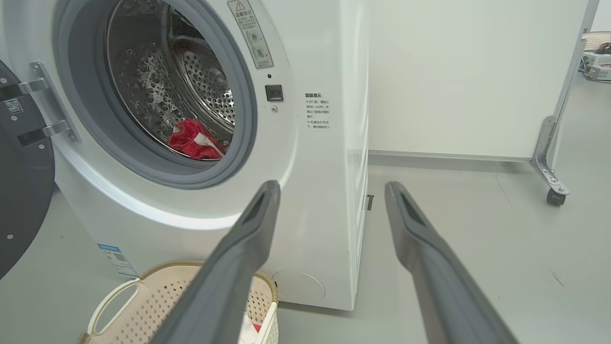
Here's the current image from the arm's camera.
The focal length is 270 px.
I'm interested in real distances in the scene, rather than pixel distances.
Q1. what is distance between the spot at pixel <105, 269> and the spot at pixel <267, 210>
A1. 33.1 inches

Q2. the depth at the spot at pixel <594, 272>?
A2. 20.6 inches

Q3. Is it the spot at pixel <255, 115> or the spot at pixel <281, 270> that's closer to the camera?
A3. the spot at pixel <255, 115>

Q4. What's the distance to the spot at pixel <60, 221> from the camera position?
A4. 37.0 inches

Q5. which one is more distant the spot at pixel <375, 136> or the spot at pixel <105, 269>
A5. the spot at pixel <375, 136>

Q6. What distance separates the spot at pixel <267, 210> from the camera?
A6. 3.6 inches

